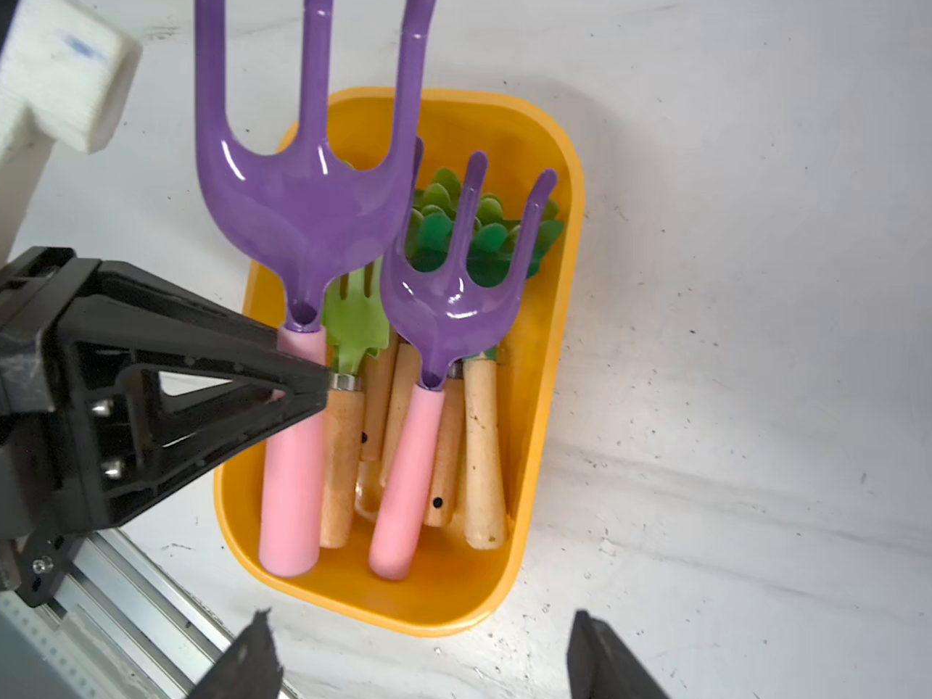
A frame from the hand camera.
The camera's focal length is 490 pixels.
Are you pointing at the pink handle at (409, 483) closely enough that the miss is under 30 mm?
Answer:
No
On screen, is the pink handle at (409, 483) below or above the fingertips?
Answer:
Above
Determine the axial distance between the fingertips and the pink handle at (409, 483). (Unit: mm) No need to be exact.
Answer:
139 mm
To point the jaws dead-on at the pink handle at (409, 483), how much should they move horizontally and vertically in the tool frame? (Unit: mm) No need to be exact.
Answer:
Left: 12 mm / down: 73 mm
